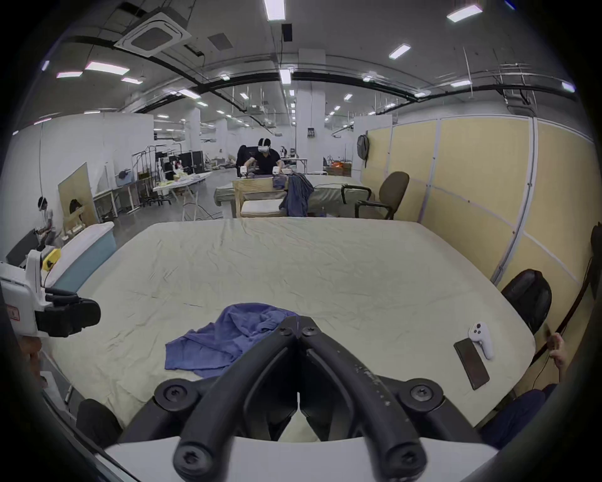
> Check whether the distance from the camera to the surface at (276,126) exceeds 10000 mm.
no
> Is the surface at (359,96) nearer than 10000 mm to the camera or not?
yes
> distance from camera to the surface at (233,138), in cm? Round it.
Looks like 644 cm.
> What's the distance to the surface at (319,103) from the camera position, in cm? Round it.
Close to 496 cm.
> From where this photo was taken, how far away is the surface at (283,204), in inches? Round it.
The camera is 52 in from the surface at (283,204).
